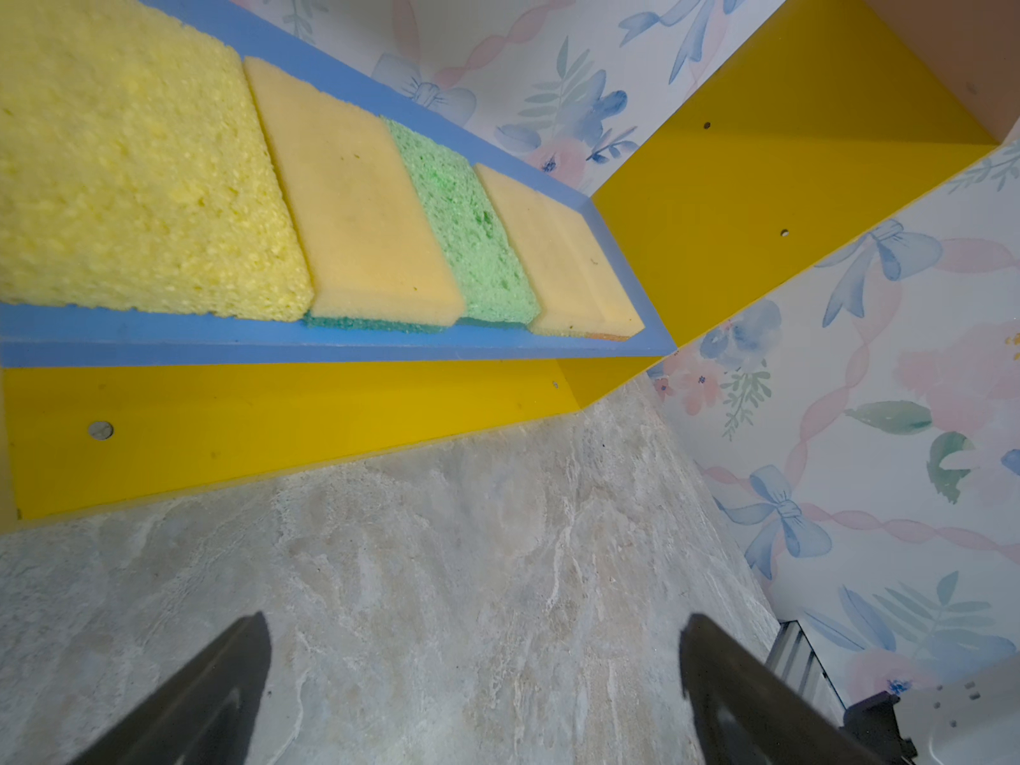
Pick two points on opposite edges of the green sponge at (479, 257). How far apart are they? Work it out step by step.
Physical span ≈ 11.7 cm
Opposite edges: (430, 139), (507, 323)
Span in pixels = √((507 - 430)² + (323 - 139)²) = 199 px
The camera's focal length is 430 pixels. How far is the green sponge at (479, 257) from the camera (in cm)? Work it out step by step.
Distance from the camera = focal length · physical span / span in pixels = 430 · 11.7 / 199 = 25.3 cm
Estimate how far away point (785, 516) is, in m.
0.70
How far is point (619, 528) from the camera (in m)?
0.49
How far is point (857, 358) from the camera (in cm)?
64.1
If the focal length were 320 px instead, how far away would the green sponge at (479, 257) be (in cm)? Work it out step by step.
Distance from the camera = focal length · physical span / span in pixels = 320 · 11.7 / 199 = 18.8 cm
